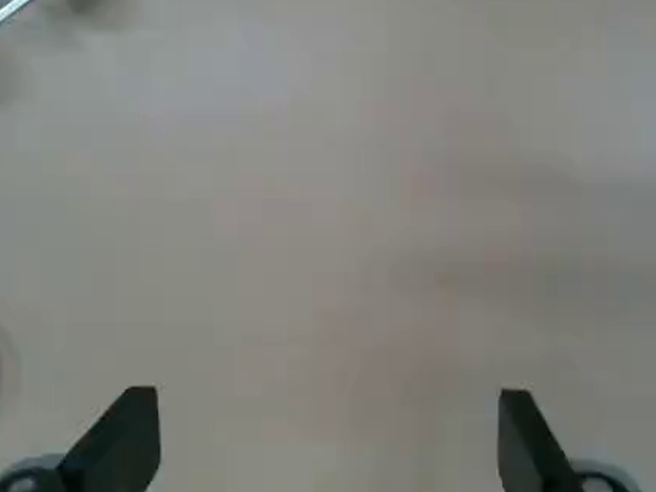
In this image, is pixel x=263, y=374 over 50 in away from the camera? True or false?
False.
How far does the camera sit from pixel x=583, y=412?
0.630 m.
